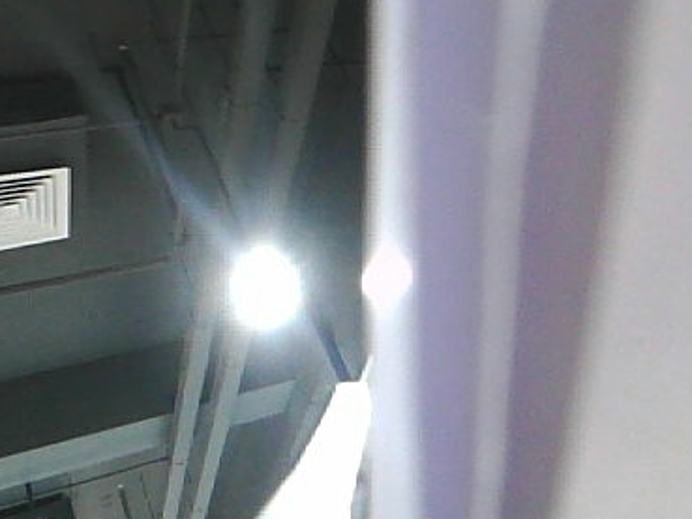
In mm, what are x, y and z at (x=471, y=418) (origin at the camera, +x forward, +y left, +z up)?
(201, -27, -34)

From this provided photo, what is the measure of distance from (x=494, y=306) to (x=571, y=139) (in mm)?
129

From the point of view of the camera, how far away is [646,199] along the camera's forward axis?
0.870 feet

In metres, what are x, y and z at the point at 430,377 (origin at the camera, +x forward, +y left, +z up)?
(0.204, -0.019, -0.026)

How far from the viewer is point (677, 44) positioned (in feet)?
0.83

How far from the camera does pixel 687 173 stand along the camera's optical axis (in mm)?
263

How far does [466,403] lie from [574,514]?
0.14 metres

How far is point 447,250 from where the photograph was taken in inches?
4.15

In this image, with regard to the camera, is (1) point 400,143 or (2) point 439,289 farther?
(1) point 400,143

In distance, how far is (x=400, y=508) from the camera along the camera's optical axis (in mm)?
99

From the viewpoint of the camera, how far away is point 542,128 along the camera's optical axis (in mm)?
128

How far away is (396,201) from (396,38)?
33mm

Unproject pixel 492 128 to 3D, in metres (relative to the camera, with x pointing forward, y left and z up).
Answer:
(0.093, -0.015, 0.013)

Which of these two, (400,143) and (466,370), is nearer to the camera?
(466,370)

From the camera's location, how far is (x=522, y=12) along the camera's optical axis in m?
0.11

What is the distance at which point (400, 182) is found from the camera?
159 mm

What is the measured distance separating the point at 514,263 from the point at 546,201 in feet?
0.10

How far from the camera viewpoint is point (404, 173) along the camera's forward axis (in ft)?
0.51

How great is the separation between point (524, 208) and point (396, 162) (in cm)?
4.1

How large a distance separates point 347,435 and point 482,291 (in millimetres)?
21
